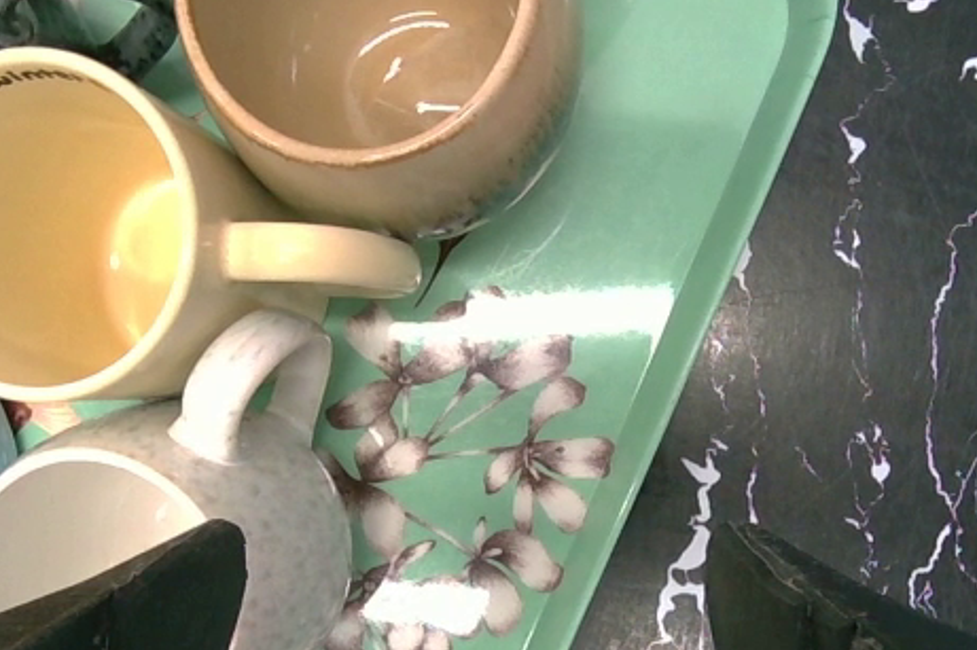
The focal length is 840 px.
What is the fingertip distance to the off-white speckled cup at column 123, row 492? In mm, please.
145 mm
The tan cup at column 386, row 68: how far in front of the fingers, along the direction the hand points? In mm, please.
178 mm
How far to the side of the end effector does the tan cup at column 386, row 68 lie? In mm, please.
left by 31 mm
